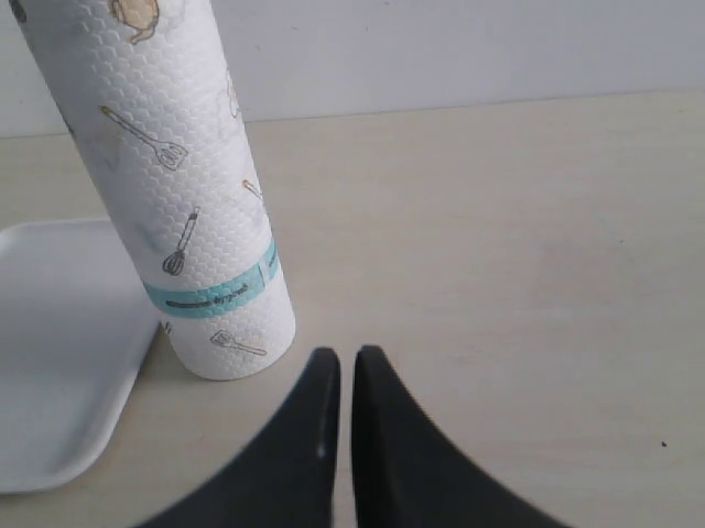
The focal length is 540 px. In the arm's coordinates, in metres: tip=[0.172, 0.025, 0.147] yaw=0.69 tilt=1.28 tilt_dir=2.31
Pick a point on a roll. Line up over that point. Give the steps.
Roll: at (136, 72)
Going straight down, the gripper lands: below the image
Gap right in the image ≈ -0.086 m
Gap up in the image ≈ 0.146 m
Image right, in the arm's axes = (cos(yaw), sin(yaw)) = (cos(0.69), sin(0.69)) = (0.771, 0.637)
Image up, in the arm's axes = (-sin(yaw), cos(yaw)) = (-0.637, 0.771)
Move = gap right × image right + gap up × image up = -0.086 × (0.771, 0.637) + 0.146 × (-0.637, 0.771) = (-0.159, 0.058) m
New position = tip + move = (0.172, 0.025) + (-0.159, 0.058) = (0.013, 0.083) m
Distance to move = √((-0.159)² + 0.058²) = 0.169 m
Lined up already (within 0.02 m)? 0.169 ≥ 0.02, so no
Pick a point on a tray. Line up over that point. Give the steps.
Tray: at (79, 323)
Going straight down, the gripper lands: below the image
Gap right in the image ≈ -0.219 m
Gap up in the image ≈ 0.205 m
Image right, in the arm's axes = (cos(yaw), sin(yaw)) = (cos(0.69), sin(0.69)) = (0.771, 0.637)
Image up, in the arm's axes = (-sin(yaw), cos(yaw)) = (-0.637, 0.771)
Move = gap right × image right + gap up × image up = -0.219 × (0.771, 0.637) + 0.205 × (-0.637, 0.771) = (-0.299, 0.019) m
New position = tip + move = (0.172, 0.025) + (-0.299, 0.019) = (-0.127, 0.044) m
Distance to move = √((-0.299)² + 0.019²) = 0.300 m
Lined up already (within 0.02 m)? 0.300 ≥ 0.02, so no
